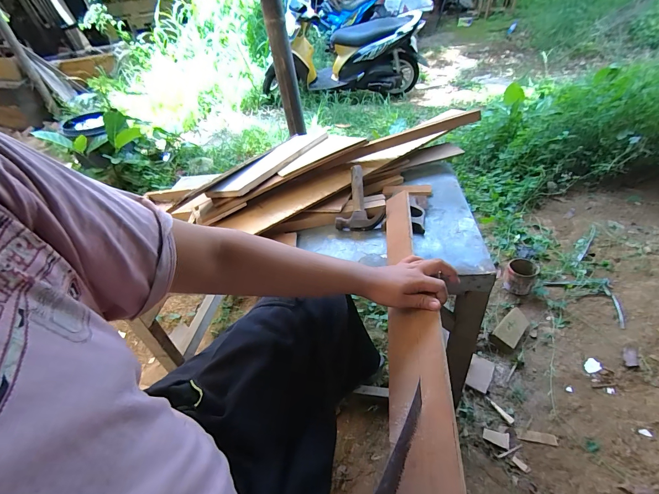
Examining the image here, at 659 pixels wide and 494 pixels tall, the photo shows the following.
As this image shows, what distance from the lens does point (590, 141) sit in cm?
163.9

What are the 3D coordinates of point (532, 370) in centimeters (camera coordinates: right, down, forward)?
(65.0, 39.5, 102.3)

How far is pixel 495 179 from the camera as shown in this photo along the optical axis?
1.753m

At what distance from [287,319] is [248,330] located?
6.6cm

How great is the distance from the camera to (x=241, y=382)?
479mm

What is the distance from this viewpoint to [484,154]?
1932mm

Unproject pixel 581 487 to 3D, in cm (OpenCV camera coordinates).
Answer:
(62.1, 59.4, 78.9)

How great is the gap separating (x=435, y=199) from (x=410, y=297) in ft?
1.417

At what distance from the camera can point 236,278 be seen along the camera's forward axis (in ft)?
1.497

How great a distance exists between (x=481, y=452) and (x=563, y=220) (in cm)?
115.2

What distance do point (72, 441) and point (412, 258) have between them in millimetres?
512

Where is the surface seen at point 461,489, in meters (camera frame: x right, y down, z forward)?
(0.148, 0.271, 0.357)

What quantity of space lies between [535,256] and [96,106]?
251.3cm

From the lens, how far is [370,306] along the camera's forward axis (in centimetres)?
126.3

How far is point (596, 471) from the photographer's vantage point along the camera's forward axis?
2.661ft

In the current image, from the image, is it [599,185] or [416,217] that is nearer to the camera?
[416,217]

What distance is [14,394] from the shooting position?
0.574 ft

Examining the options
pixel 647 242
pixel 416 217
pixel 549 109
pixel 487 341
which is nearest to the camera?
pixel 416 217

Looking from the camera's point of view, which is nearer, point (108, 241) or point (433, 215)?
point (108, 241)

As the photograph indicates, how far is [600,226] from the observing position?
1.432 meters

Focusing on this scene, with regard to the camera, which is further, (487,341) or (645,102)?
(645,102)

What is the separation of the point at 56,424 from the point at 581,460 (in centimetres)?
113.6

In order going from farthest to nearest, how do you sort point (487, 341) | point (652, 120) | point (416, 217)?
point (652, 120) > point (487, 341) > point (416, 217)
